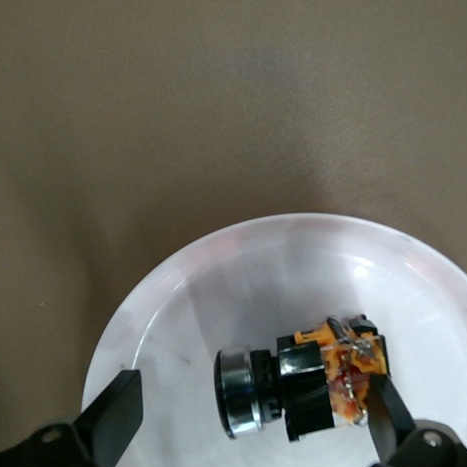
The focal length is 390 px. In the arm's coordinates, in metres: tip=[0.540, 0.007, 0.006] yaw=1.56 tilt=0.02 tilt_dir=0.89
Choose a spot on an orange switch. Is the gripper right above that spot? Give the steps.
Orange switch: at (327, 385)
Where the gripper would land: (259, 382)
Error right in the picture ~ 0.027 m
Error up in the picture ~ 0.009 m
Picture right, in the arm's axes = (cos(yaw), sin(yaw)) = (cos(1.56), sin(1.56)) = (0.011, 1.000)
Picture up, in the arm's axes = (-sin(yaw), cos(yaw)) = (-1.000, 0.011)
Move = error right * picture right + error up * picture up = 0.027 * (0.011, 1.000) + 0.009 * (-1.000, 0.011) = (-0.009, 0.027) m
New position = tip + move = (0.540, 0.007) + (-0.009, 0.027) = (0.531, 0.034) m
Distance to move = sqrt((-0.009)**2 + 0.027**2) = 0.028 m
Lined up (within 0.02 m)? 0.028 >= 0.02, so no
